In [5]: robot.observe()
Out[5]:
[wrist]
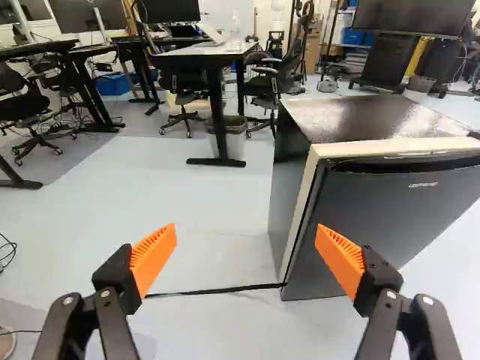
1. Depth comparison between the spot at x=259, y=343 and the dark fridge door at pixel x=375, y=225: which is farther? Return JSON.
{"value": "spot at x=259, y=343"}
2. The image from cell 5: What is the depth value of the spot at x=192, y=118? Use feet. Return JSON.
{"value_ft": 8.0}
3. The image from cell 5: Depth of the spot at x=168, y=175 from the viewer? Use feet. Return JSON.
{"value_ft": 5.3}
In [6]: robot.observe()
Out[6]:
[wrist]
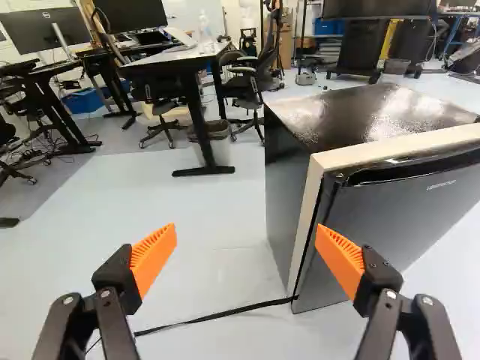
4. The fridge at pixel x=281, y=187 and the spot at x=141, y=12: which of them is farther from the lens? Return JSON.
{"value": "spot at x=141, y=12"}
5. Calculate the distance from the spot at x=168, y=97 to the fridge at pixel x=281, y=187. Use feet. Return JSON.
{"value_ft": 5.5}
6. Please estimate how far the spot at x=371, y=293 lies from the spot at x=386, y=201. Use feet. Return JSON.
{"value_ft": 1.0}
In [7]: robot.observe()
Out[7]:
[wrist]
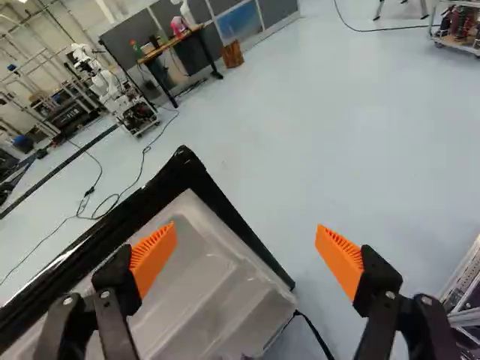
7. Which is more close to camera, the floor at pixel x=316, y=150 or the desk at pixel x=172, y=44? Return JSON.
{"value": "floor"}
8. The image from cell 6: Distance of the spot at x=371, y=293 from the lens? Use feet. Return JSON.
{"value_ft": 0.4}
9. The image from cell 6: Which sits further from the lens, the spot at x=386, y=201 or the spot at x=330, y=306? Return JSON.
{"value": "spot at x=330, y=306"}
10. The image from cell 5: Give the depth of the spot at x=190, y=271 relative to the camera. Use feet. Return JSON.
{"value_ft": 3.2}
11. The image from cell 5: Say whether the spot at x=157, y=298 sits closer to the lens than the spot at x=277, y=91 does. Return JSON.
{"value": true}
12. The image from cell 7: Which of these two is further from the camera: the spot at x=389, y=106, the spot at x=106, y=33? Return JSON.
{"value": "spot at x=106, y=33"}
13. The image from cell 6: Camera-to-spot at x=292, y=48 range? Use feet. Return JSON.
{"value_ft": 13.8}
